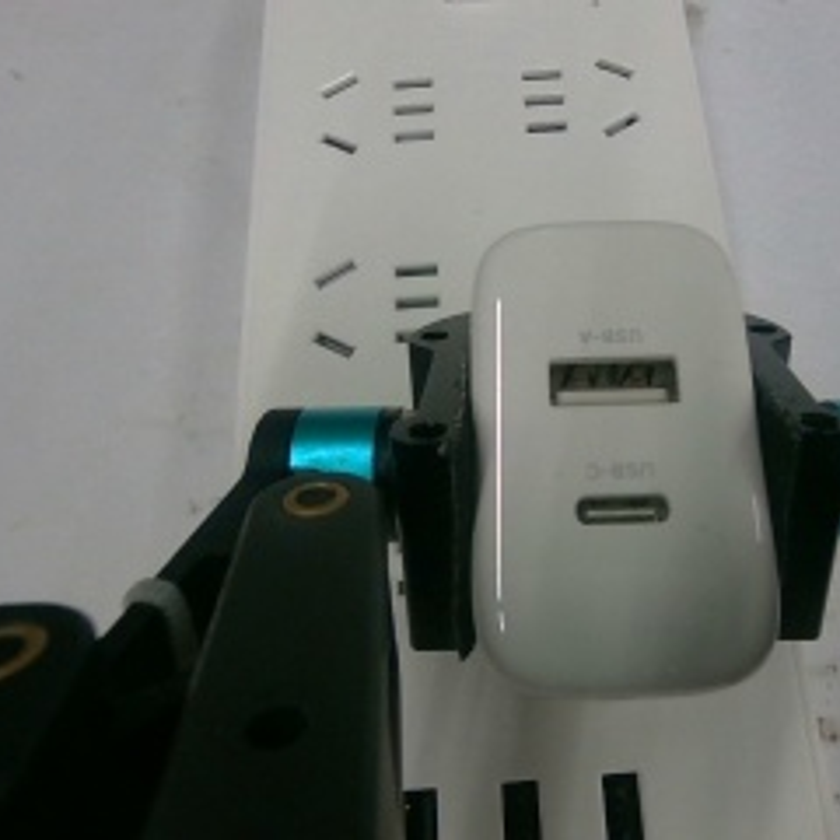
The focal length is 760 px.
Which way does the power strip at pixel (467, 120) need to move relative to the camera to reach the white plug adapter, farther or closer?
A: farther B: closer
B: closer
Toward the power strip in the image: is the white plug adapter moved up or down?
A: up B: down
A: up
Judging by the photo, is the power strip more to the left or more to the right than the white plug adapter?
A: right B: left
B: left
Is the white plug adapter skinnier than 8 cm?
A: Yes B: No
A: Yes
